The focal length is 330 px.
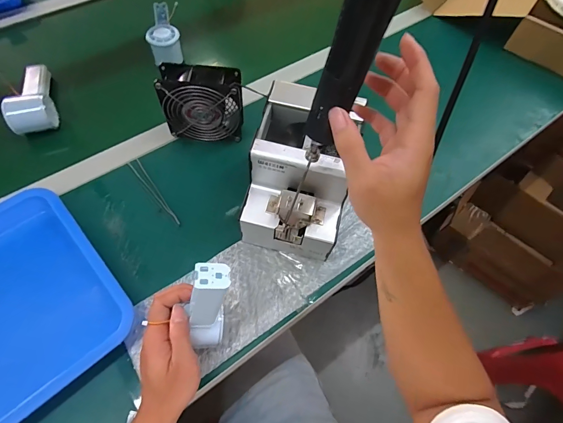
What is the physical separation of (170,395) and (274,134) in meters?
0.338

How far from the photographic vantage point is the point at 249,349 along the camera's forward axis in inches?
16.55

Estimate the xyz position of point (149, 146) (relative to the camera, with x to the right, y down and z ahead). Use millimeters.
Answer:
(-224, -110, 565)

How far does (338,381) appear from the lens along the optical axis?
44.93 inches

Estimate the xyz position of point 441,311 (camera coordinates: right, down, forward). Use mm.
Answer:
(147, 92, 308)

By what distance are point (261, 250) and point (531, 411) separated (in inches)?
43.52

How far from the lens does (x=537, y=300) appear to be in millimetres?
1151

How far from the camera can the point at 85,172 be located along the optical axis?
0.531 meters

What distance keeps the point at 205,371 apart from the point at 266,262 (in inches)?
6.15

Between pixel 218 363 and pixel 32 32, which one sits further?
pixel 32 32

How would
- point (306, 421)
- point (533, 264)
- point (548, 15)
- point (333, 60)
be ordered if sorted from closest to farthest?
1. point (333, 60)
2. point (306, 421)
3. point (548, 15)
4. point (533, 264)

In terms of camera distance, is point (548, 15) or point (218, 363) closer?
point (218, 363)

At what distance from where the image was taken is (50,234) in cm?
46.9

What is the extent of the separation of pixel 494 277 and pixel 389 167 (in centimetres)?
122.1

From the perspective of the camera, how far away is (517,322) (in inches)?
47.18

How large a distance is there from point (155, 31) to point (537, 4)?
769 mm

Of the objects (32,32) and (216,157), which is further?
(32,32)

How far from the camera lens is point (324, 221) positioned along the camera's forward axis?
0.423m

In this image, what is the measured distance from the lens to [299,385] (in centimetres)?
56.8

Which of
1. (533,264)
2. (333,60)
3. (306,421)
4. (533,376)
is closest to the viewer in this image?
(333,60)

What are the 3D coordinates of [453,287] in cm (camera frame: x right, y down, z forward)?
(66.9, 29.5, 129.9)

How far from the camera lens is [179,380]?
342 mm

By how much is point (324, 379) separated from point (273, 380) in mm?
695
